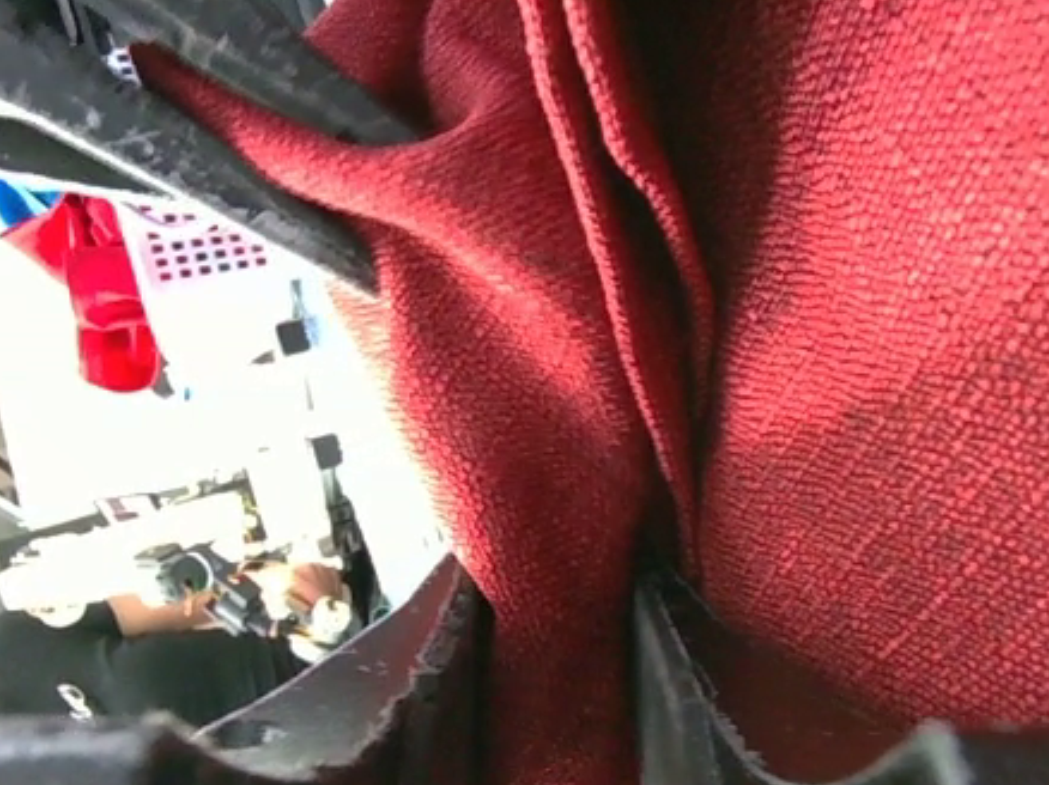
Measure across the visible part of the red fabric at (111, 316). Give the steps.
Actual size: about 14.4 cm
Edge pixels: (51, 208), (149, 383)
Size in pixels = sqrt((149 - 51)^2 + (383 - 208)^2) = 201 px
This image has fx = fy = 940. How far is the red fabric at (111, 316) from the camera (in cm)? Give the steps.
Distance from the camera = focal length * actual size / size in pixels = 940 * 14.4 / 201 = 67.3 cm
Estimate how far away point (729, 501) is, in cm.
10.3
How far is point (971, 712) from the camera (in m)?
0.078
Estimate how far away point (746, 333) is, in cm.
9.3
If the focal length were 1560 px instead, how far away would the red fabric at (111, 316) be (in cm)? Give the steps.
Distance from the camera = focal length * actual size / size in pixels = 1560 * 14.4 / 201 = 111.8 cm
